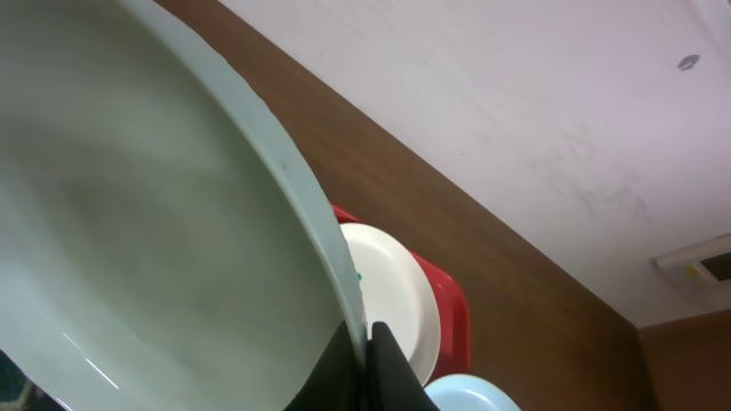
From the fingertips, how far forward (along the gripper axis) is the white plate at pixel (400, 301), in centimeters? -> The white plate at pixel (400, 301) is 27.2cm ahead.
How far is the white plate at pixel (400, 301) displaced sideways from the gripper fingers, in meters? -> Best guess: 0.042m to the right.
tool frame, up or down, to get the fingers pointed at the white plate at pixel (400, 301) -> You'd move down.
